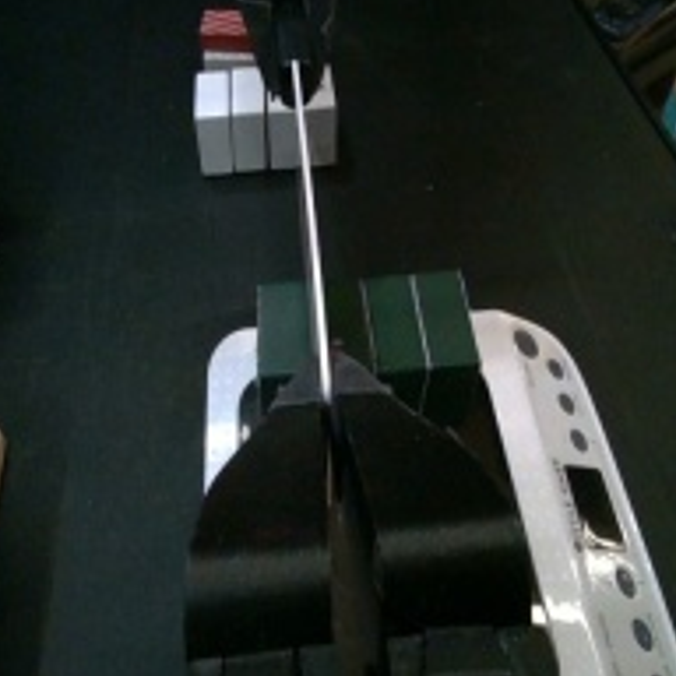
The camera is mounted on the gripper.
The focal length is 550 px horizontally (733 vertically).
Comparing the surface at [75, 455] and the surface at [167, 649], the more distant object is the surface at [75, 455].
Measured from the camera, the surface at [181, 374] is 285 millimetres away.
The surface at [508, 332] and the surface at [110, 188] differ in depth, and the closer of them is the surface at [508, 332].
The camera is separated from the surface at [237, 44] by 403 millimetres.
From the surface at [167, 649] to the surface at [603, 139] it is 386 millimetres.
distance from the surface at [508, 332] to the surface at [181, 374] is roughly 170 millimetres
